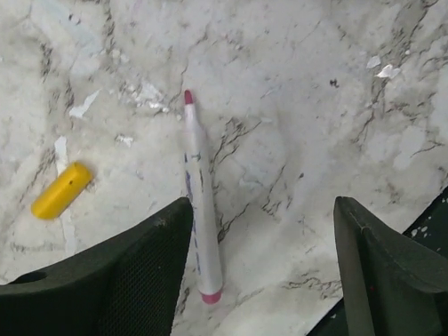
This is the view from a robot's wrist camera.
Counting only the direction the gripper points, the pen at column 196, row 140 is ahead of the jaw tips by 49 mm.
The lateral shift required before the jaws line up with the pen is 35 mm left.
